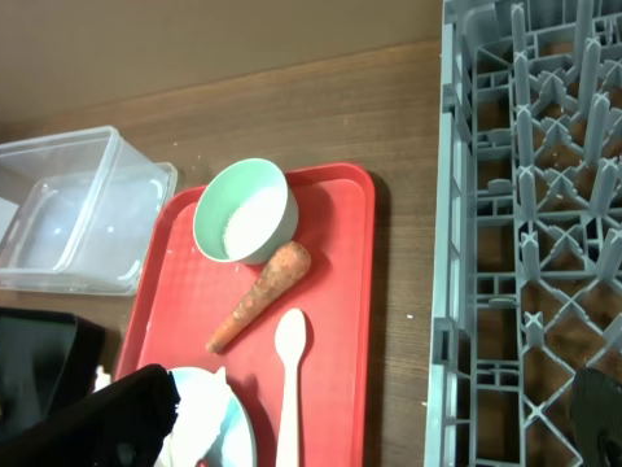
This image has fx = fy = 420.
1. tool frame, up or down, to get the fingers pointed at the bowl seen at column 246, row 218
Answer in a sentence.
In the end effector's frame, pointing straight at the bowl seen at column 246, row 218 requires the gripper to move down.
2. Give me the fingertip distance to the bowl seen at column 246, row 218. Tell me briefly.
Close to 41.4 cm.
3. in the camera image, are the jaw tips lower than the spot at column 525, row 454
No.
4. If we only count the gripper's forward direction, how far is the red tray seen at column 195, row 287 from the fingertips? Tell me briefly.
Roughly 34.0 cm ahead of the tips.
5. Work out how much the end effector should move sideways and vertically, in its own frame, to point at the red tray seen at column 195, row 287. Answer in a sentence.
Shift 20.4 cm to the left and 18.6 cm down.
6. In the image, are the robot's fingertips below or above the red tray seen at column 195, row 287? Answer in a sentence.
The robot's fingertips appear below the red tray seen at column 195, row 287 in the image.
